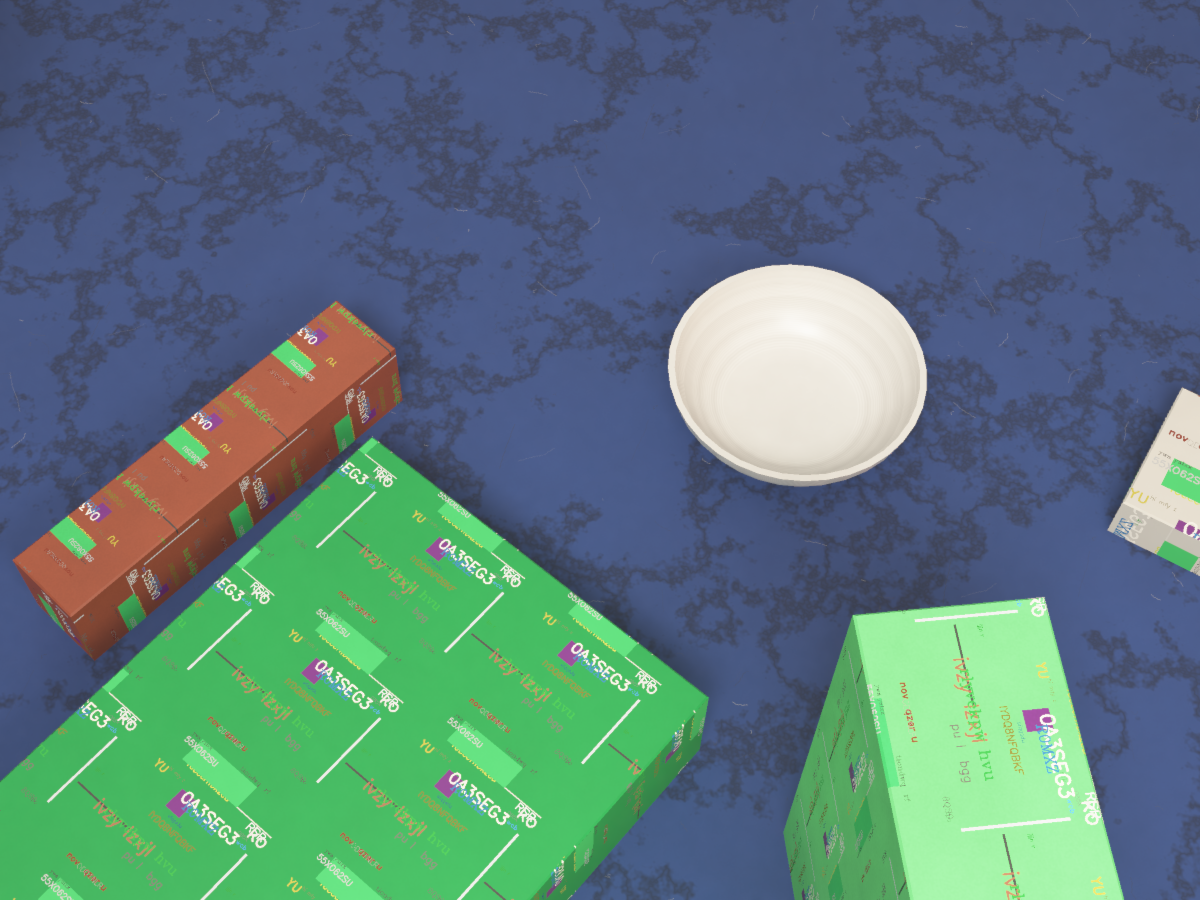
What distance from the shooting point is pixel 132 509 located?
75.3 cm

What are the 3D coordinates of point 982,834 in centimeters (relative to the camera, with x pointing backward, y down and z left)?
(-51.9, 11.2, -11.1)

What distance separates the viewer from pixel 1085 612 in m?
0.786

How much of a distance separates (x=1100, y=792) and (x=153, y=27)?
0.615m

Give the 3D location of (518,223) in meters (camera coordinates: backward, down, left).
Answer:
(-0.891, -0.113, 0.041)

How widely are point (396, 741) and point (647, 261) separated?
0.978ft

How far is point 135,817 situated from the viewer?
67.2cm

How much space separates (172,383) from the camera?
2.752 ft

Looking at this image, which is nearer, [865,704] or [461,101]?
[865,704]

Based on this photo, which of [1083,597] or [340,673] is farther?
[1083,597]

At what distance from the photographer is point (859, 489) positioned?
0.816 meters

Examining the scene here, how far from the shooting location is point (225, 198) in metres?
0.896

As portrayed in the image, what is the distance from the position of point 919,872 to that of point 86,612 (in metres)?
0.379

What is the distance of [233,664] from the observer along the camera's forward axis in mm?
705

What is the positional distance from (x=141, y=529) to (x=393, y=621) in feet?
0.392

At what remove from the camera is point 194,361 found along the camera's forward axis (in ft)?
2.774

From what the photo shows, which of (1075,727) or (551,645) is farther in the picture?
(551,645)
